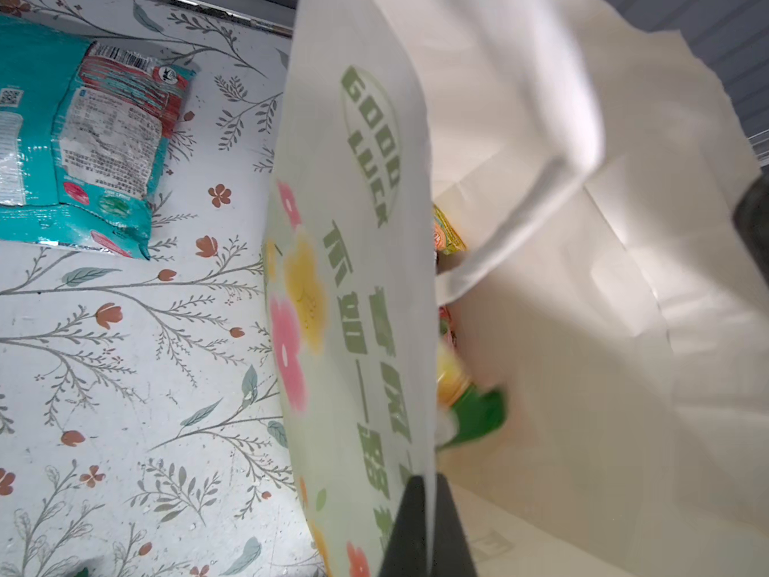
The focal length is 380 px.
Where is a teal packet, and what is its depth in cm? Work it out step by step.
Position in the image: (34, 160)
Edge pixels: (10, 239), (61, 32)
Size in pixels = sqrt((61 - 10)^2 + (239 - 32)^2) = 213 px
Real size: about 13.1 cm
Distance from the camera = focal length * real size / size in pixels = 380 * 13.1 / 213 = 23.4 cm
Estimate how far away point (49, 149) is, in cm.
23.0
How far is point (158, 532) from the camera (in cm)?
25.5
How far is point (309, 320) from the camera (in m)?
0.15
